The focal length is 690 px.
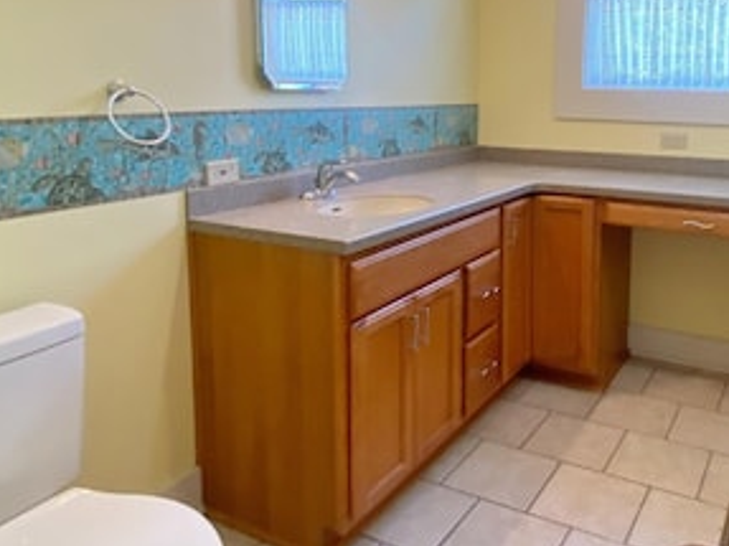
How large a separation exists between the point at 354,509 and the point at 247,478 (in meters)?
0.34

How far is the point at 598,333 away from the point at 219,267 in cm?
149

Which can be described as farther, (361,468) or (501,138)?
(501,138)

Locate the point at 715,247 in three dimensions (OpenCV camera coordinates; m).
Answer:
(1.48, -0.10, 2.70)

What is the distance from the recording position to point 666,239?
2.83 m

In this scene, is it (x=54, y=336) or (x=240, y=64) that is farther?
(x=240, y=64)

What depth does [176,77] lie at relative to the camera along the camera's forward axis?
188 cm

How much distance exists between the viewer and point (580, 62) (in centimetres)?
282

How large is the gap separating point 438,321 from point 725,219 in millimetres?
1085

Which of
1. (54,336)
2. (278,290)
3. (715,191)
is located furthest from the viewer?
(715,191)

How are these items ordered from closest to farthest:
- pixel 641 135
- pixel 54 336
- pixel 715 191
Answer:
pixel 54 336
pixel 715 191
pixel 641 135

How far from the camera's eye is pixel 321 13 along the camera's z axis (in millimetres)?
2243

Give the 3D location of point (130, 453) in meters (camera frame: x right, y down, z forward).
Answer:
(-0.57, 0.44, 2.00)

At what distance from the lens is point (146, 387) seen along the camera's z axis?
1996 millimetres

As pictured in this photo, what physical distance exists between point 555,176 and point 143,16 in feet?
5.45

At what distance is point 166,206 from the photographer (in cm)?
192

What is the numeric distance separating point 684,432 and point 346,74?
175 cm

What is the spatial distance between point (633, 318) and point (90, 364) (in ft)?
7.16

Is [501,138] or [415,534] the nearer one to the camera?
[415,534]

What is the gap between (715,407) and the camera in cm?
253

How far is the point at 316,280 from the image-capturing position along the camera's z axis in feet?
5.77

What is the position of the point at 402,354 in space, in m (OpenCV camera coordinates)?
(0.12, 0.22, 1.98)

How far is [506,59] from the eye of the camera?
3050mm
